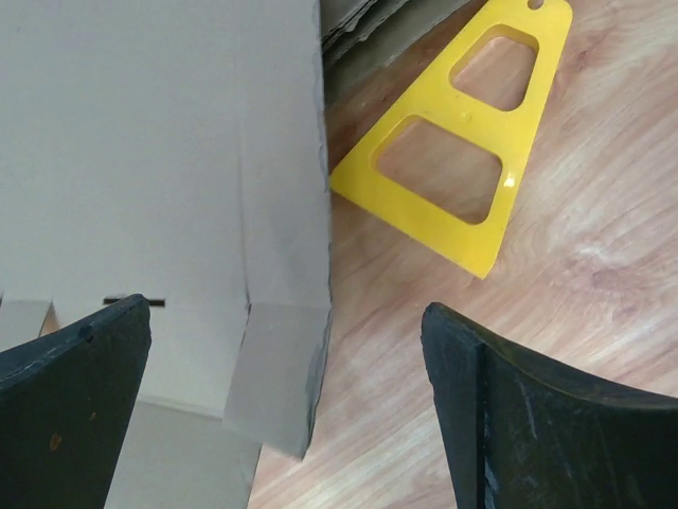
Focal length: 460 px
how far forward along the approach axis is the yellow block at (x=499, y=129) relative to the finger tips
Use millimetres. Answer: 97
